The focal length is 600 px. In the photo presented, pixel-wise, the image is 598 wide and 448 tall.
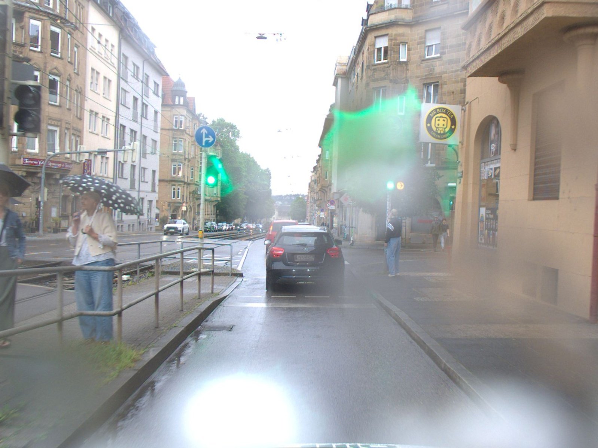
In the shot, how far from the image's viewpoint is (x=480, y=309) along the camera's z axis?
9.85 meters

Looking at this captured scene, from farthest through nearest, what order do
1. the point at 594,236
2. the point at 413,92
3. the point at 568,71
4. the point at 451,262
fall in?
the point at 413,92, the point at 451,262, the point at 568,71, the point at 594,236

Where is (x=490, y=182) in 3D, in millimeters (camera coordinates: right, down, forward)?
(4942, -1016, 15389)

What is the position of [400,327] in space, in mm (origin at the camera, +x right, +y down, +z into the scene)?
(1506, 1469, 8938)

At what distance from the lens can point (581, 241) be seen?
9364 millimetres

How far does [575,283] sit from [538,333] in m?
2.15

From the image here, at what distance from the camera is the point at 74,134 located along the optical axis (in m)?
49.7

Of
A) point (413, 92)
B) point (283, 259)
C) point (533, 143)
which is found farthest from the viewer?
point (413, 92)

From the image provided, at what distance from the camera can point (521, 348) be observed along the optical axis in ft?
22.7

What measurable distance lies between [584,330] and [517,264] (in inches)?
167

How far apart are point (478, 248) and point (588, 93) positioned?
636 cm

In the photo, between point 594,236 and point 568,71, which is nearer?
point 594,236

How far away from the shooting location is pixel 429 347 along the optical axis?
7289 millimetres

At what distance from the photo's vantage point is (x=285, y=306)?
11.0 meters

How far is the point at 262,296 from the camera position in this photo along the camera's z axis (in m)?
12.8

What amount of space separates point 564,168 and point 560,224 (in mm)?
970

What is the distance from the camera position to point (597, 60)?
9.08 meters

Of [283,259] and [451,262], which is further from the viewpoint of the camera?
[451,262]

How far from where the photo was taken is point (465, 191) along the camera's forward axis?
15718 millimetres

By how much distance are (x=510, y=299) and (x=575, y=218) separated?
2114mm

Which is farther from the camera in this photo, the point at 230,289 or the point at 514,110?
the point at 230,289

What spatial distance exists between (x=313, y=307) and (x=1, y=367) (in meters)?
5.63

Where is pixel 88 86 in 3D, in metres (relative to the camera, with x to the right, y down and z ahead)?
(-17.95, -11.15, 51.94)
